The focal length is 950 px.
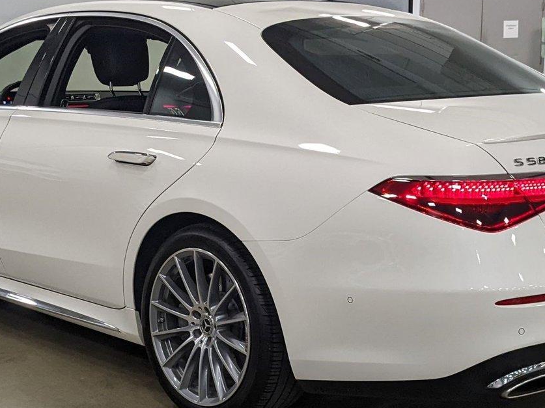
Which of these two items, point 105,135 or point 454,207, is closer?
point 454,207

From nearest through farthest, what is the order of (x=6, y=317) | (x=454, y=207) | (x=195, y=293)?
(x=454, y=207) → (x=195, y=293) → (x=6, y=317)

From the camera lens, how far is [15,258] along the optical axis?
11.6ft

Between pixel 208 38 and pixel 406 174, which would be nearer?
pixel 406 174

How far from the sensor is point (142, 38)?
11.6 ft

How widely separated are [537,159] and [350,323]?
63 cm

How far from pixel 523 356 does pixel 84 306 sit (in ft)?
5.32

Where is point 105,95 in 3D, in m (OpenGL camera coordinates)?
(-0.67, 0.43, -3.81)

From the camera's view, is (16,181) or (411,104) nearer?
(411,104)

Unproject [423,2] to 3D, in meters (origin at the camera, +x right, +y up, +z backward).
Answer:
(1.67, 2.21, -10.54)

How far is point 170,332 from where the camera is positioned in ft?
9.73

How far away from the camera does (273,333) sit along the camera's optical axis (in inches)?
105

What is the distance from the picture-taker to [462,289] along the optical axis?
228cm

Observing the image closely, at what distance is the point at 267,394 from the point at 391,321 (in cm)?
53

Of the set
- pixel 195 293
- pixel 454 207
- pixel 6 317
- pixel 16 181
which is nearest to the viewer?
pixel 454 207

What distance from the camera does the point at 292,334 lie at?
2.59 m

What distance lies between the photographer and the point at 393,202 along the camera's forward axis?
2.35m

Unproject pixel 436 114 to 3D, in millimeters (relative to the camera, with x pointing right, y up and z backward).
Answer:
(444, 242, -2573)

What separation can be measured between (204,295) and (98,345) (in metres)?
1.08

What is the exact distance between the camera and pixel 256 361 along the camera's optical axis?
2.69m

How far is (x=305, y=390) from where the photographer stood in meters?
2.66

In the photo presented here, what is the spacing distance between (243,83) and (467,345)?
41.1 inches

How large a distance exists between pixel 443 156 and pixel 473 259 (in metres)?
0.27
